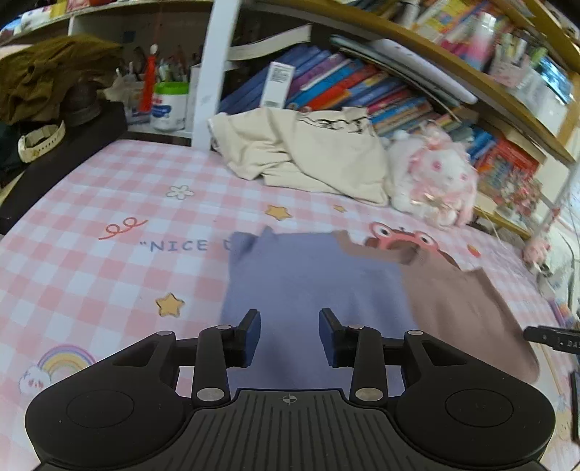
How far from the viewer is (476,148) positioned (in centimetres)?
52.0

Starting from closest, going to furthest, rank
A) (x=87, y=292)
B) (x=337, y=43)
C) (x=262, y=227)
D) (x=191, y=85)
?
(x=87, y=292) → (x=262, y=227) → (x=337, y=43) → (x=191, y=85)

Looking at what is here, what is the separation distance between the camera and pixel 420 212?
469mm

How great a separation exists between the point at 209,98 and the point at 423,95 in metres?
0.426

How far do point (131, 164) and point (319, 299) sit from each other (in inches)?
14.43

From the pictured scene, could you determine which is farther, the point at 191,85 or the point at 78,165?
the point at 191,85

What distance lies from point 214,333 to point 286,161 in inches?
15.55

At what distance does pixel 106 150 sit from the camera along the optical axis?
39.2 centimetres

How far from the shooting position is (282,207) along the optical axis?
0.386m

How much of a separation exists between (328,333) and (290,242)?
19.6 centimetres

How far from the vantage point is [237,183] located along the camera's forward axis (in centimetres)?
40.5

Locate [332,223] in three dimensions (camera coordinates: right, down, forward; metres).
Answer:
(0.060, -0.037, 0.386)

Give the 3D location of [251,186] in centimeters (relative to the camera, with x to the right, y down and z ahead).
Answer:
(-6.2, -9.8, 40.7)

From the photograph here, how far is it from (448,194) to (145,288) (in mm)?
502

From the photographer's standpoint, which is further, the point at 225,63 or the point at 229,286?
the point at 225,63

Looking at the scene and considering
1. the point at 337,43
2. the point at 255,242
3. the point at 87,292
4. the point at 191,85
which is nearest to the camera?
the point at 87,292

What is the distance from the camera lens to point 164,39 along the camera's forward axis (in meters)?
0.504

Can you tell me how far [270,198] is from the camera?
0.396 meters

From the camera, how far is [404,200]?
465 mm

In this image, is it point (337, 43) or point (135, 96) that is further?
point (135, 96)

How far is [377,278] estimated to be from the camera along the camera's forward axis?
29.4cm

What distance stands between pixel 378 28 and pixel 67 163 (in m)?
0.584

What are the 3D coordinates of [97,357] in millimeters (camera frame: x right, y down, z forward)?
(-155, 86, 163)
